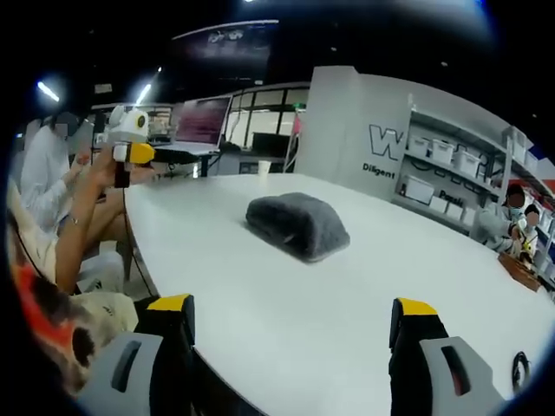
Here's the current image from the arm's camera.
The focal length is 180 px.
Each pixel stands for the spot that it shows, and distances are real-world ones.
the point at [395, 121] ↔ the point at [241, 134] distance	356 cm
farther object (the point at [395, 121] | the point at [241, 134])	the point at [241, 134]
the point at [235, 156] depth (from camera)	231 cm
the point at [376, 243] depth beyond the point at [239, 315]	26 cm
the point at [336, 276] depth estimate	29 cm
